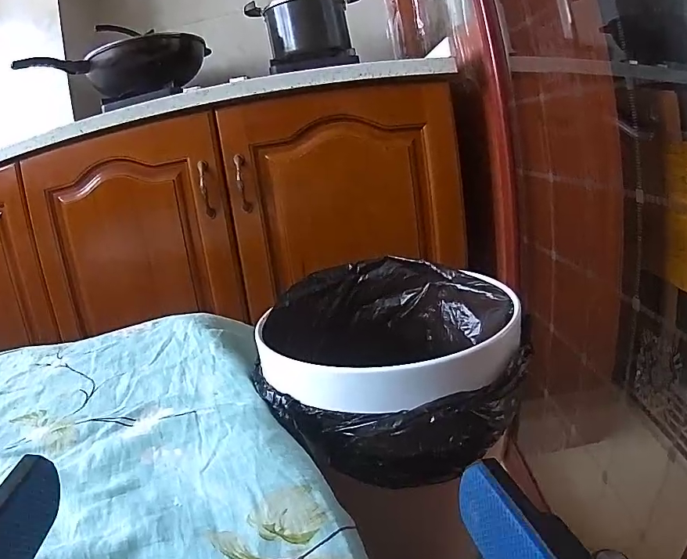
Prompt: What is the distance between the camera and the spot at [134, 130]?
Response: Roughly 33.6 inches.

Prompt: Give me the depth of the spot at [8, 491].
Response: Roughly 2.9 inches.

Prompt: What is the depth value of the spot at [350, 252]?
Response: Roughly 37.0 inches.

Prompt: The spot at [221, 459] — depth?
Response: Roughly 9.7 inches.

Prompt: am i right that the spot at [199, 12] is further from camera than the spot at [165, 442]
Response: Yes.

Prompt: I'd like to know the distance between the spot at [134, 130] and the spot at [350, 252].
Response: Roughly 19.2 inches.

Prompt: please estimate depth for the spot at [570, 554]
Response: Roughly 2.8 inches.

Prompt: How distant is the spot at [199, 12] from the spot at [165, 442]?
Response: Roughly 56.1 inches.

